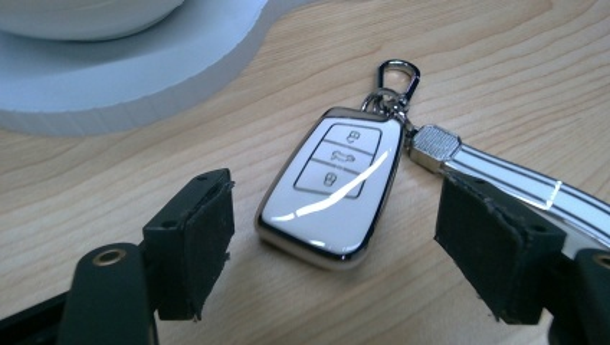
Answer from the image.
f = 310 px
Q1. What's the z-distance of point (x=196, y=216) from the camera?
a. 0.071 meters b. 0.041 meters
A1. a

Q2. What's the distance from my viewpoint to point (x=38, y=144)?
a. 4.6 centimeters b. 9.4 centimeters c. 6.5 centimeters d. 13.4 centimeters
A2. d

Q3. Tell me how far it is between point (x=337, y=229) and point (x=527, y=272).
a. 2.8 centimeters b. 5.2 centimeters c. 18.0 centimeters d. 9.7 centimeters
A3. b

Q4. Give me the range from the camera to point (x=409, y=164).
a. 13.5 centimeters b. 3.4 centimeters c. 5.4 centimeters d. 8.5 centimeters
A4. a

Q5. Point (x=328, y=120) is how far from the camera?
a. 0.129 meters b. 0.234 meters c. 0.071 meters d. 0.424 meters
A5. a

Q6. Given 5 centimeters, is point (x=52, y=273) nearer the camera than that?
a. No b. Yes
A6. a

